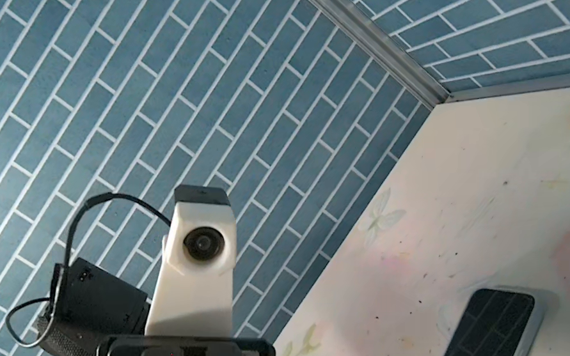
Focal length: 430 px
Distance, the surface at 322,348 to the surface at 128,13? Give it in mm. It comes to 584 millimeters.
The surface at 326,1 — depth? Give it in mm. Depth: 778 millimeters.
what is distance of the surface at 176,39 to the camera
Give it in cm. I'd estimate 73.4 centimeters.
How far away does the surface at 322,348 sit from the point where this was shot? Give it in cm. Its depth is about 62.6 centimeters.
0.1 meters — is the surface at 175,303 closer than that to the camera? No
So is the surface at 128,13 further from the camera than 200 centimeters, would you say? No
